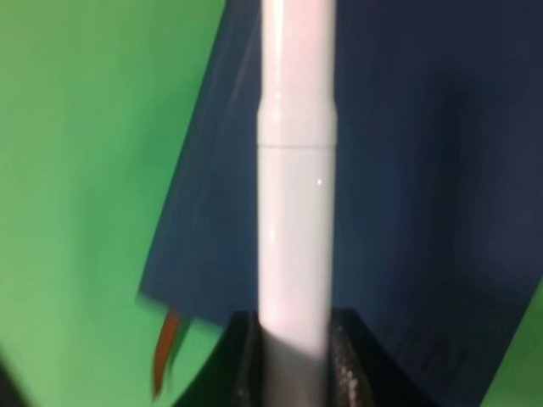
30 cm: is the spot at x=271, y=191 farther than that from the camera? no
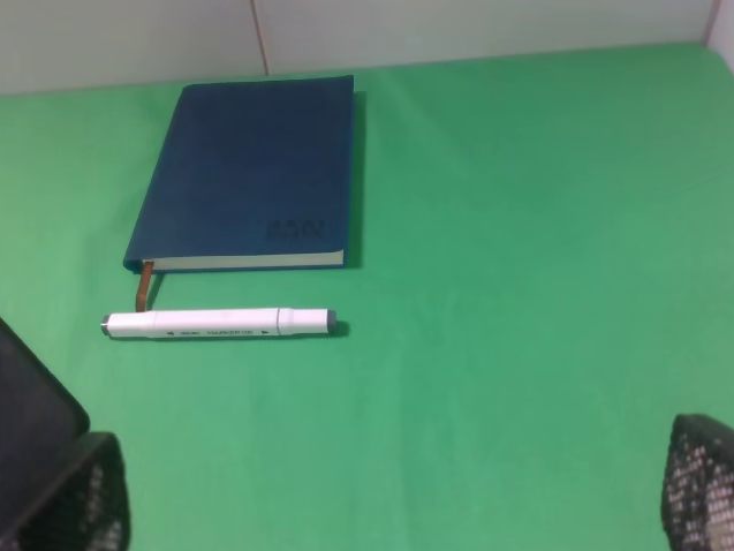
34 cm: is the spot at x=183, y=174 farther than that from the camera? yes
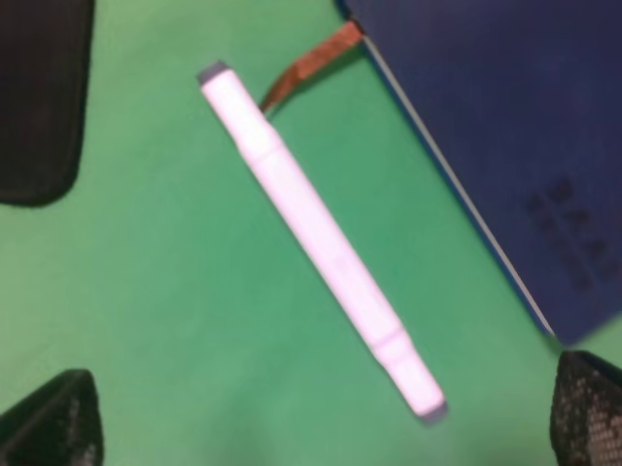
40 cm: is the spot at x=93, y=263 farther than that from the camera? no
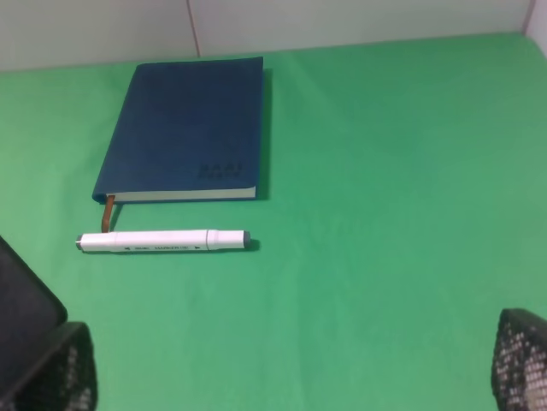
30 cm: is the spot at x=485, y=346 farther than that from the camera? yes
